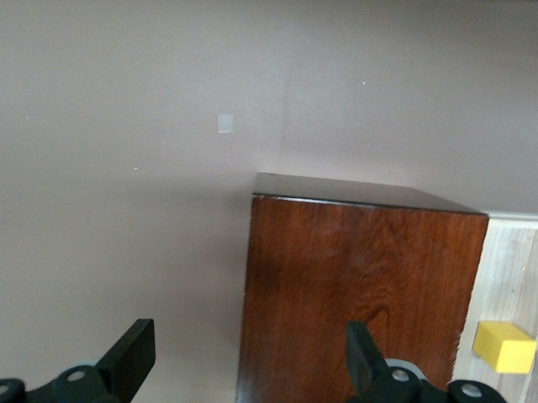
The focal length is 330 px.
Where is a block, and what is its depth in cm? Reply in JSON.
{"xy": [501, 344], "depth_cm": 43.5}
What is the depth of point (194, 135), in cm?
52.4
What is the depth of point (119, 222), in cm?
55.0
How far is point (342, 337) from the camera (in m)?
0.37
